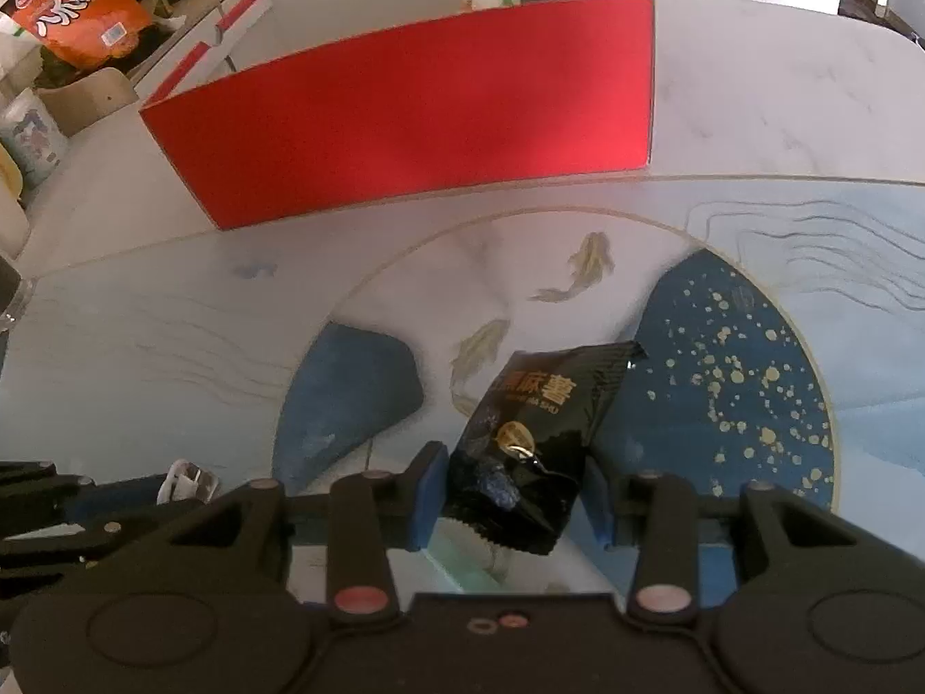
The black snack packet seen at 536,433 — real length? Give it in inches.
2.4
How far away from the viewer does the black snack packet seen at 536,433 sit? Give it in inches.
5.2
